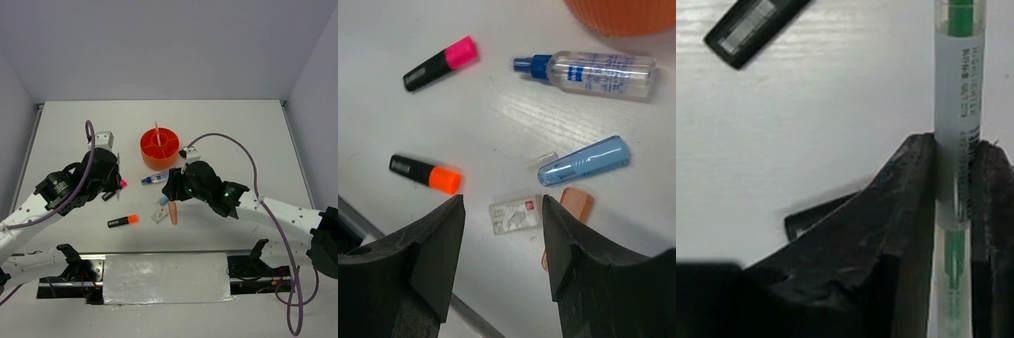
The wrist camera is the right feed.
Q1. Camera-to-point (x=783, y=87) range? Tell me briefly.
A1. Around 36.3 cm.

Q2. depth from camera for point (x=703, y=235)
Tell me briefly.
A2. 37.5 cm from the camera.

Q3. Could you estimate how far point (x=764, y=112) is from the camera? Tell me briefly.
A3. About 36.5 cm.

Q4. Where along the depth axis is point (x=889, y=53), counting from the camera? Answer in a sentence.
A4. It's roughly 36.0 cm from the lens.

Q5. Length of the straight line joining point (x=681, y=143) and point (x=783, y=87)? Answer in a sentence.
A5. They're about 5.9 cm apart.

